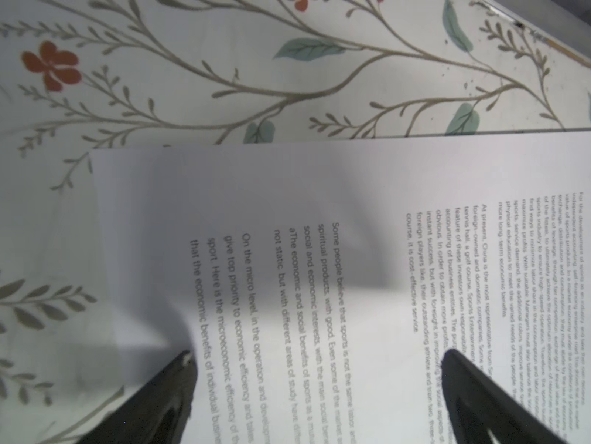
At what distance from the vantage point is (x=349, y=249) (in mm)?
111

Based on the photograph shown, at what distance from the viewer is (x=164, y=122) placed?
97mm

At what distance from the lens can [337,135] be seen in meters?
0.108

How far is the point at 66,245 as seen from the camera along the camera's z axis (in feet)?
0.309

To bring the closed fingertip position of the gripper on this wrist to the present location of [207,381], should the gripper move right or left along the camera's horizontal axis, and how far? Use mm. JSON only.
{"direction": "left", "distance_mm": 43}

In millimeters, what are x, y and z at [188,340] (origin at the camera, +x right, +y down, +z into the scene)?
(-41, 43, 102)

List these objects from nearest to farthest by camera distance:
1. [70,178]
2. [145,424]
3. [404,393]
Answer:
[145,424] < [70,178] < [404,393]

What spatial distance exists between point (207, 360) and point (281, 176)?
0.075m

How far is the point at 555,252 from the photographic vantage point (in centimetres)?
13.1

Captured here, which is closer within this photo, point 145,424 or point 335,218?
point 145,424

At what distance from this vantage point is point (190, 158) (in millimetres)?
99

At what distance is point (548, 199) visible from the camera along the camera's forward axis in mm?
128

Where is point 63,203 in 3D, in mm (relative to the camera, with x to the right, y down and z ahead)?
(-79, -6, 94)

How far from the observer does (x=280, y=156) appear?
10.4 centimetres

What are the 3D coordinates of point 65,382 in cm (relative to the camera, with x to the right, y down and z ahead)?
(-8.0, 5.3, 9.6)

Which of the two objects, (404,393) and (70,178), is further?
(404,393)

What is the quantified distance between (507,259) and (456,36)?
4.37 inches

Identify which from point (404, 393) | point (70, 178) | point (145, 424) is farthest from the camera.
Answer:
point (404, 393)

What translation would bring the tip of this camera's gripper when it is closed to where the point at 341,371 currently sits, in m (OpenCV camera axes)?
(0.013, 0.013, 0.019)

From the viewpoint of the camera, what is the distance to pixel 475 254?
12.2cm

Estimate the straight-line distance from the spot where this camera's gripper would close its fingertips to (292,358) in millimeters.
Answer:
18

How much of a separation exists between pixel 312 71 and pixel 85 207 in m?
0.098

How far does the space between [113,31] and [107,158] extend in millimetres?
41

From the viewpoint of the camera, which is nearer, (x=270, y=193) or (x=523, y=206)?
(x=270, y=193)

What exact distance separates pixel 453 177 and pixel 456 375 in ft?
0.273

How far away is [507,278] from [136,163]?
0.599ft

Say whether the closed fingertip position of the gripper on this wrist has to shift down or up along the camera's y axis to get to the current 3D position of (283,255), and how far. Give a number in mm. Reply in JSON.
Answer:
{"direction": "up", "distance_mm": 38}
